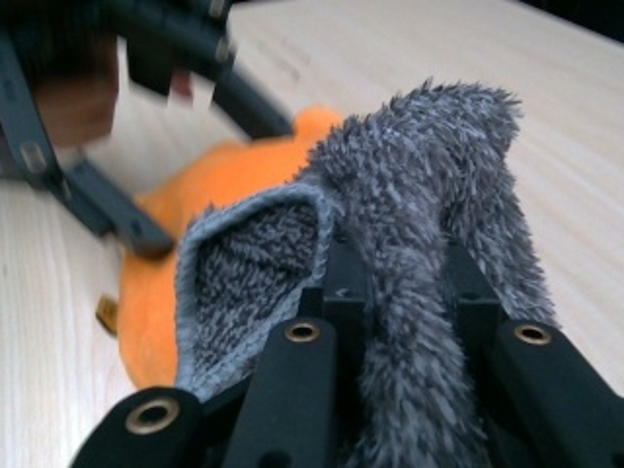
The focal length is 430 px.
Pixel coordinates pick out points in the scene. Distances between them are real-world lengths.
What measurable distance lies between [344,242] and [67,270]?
19.7 centimetres

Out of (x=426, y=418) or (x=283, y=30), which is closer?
(x=426, y=418)

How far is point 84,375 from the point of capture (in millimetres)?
190

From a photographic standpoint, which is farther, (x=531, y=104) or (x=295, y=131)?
(x=531, y=104)

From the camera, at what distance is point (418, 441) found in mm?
61

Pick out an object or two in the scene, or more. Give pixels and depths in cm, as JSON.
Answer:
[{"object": "grey fuzzy cloth", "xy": [416, 184], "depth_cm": 8.9}]

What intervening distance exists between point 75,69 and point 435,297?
0.581 feet

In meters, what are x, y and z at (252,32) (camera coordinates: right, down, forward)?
(-0.061, -0.213, 0.454)

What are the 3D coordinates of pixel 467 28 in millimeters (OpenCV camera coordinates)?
(175, -232, 460)

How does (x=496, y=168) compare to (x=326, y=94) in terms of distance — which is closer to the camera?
(x=496, y=168)

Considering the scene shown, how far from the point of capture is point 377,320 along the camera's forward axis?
0.075 meters

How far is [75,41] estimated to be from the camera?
17.2 centimetres

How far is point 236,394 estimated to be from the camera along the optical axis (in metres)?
0.068

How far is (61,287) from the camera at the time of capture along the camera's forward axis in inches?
8.83

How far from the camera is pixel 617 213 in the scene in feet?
0.808

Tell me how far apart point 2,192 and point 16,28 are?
16.0 cm

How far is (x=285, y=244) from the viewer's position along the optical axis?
0.322 ft

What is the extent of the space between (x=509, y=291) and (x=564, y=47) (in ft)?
1.476
